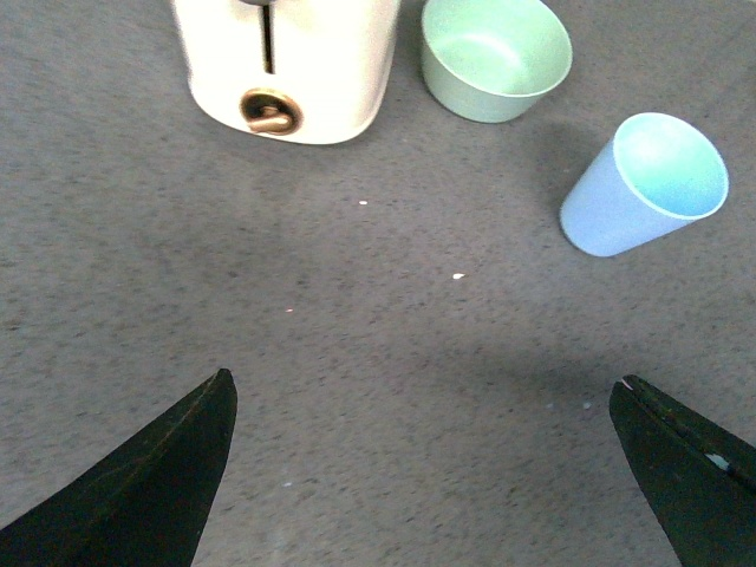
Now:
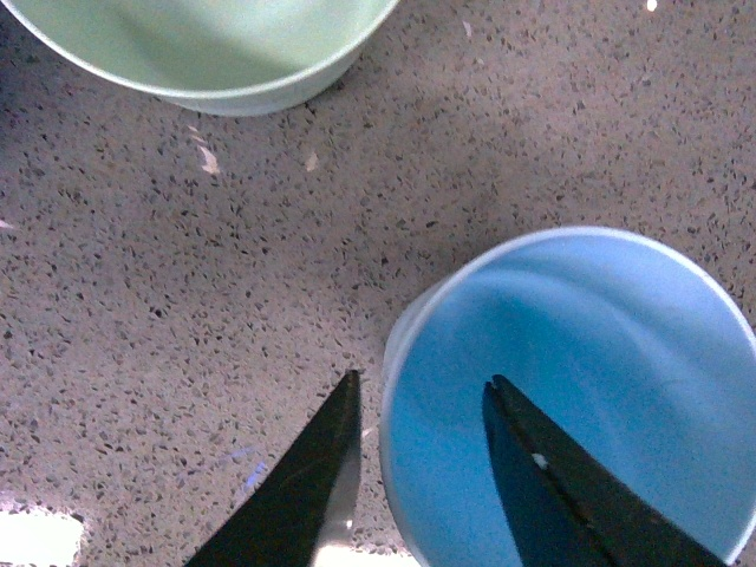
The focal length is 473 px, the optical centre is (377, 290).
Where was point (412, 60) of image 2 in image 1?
[549, 110]
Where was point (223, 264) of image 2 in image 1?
[485, 179]
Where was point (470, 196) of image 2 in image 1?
[583, 161]
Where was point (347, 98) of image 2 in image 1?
[525, 121]
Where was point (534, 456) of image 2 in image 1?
on the gripper
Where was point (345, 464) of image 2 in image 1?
on the gripper
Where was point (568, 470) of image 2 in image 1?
on the gripper
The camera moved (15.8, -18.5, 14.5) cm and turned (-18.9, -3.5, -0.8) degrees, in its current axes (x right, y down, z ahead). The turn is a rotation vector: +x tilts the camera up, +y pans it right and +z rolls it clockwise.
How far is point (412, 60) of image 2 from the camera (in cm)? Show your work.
In image 1: (549, 110)
Lens distortion: small
With the camera's turn undone = (549, 110) rotated by (18.9, 3.5, 0.8) degrees = (629, -109)
Shift in x = 629 - 412 = 217 px
Pixels from centre = 629 - 377 = 252 px
Depth = (focal length * move right - pixels from centre * move ahead) / shift = (473 * 15.8 - 252 * 14.5) / 217 = (7473.4 - 3654) / 217 = 3819.4 / 217 = 17.6 cm
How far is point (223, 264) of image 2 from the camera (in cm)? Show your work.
In image 1: (485, 179)
Lens distortion: small
With the camera's turn undone = (485, 179) rotated by (18.9, 3.5, 0.8) degrees = (538, -9)
Shift in x = 538 - 223 = 315 px
Pixels from centre = 538 - 377 = 161 px
Depth = (focal length * move right - pixels from centre * move ahead) / shift = (473 * 15.8 - 161 * 14.5) / 315 = (7473.4 - 2334.5) / 315 = 5138.9 / 315 = 16.3 cm
